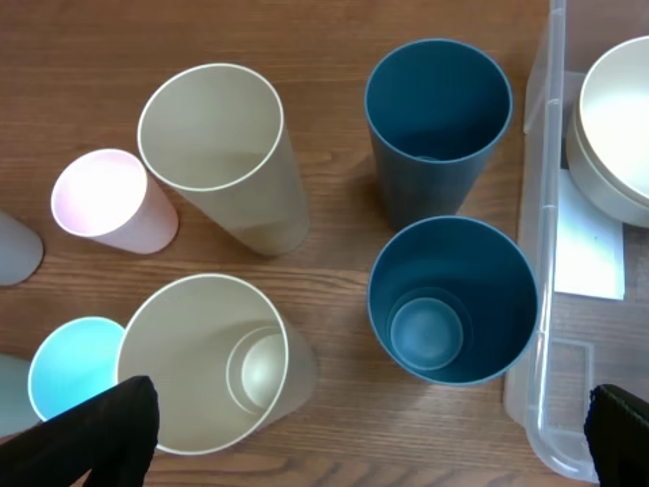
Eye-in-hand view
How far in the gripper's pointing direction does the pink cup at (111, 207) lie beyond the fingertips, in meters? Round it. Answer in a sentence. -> The approach depth from the fingertips to the pink cup at (111, 207) is about 0.27 m.
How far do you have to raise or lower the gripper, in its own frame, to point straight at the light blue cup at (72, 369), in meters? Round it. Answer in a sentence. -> The up/down move of the end effector in its own frame that lines it up with the light blue cup at (72, 369) is 0.16 m down.
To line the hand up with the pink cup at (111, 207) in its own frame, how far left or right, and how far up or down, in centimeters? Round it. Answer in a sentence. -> Aligning the claw with the pink cup at (111, 207) in the gripper frame takes 22 cm to the left and 6 cm down.
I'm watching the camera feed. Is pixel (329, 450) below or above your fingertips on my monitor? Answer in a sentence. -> In the image, pixel (329, 450) is below the fingertips.
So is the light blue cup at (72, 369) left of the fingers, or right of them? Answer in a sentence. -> Compared with the jaws, the light blue cup at (72, 369) is off to the left.
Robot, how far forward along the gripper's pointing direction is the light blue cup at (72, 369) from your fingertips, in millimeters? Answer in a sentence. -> The remaining forward travel before the fingers are even with the light blue cup at (72, 369) is 188 mm.
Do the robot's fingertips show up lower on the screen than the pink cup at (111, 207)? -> Yes.
